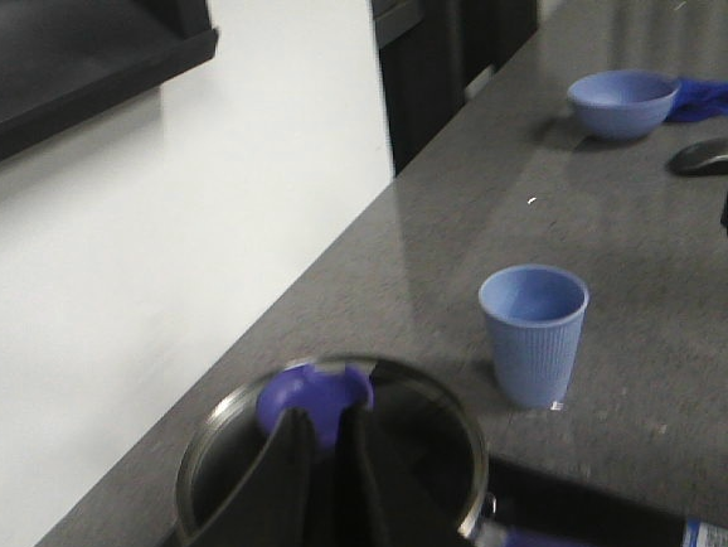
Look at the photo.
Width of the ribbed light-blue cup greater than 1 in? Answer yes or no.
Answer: yes
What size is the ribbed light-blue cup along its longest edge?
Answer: around 4.6 in
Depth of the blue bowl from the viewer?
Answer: around 37.2 in
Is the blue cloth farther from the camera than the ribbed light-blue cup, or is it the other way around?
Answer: the blue cloth
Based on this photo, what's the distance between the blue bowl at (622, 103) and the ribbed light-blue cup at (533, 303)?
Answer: around 22.4 in
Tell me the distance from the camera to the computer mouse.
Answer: around 31.0 in
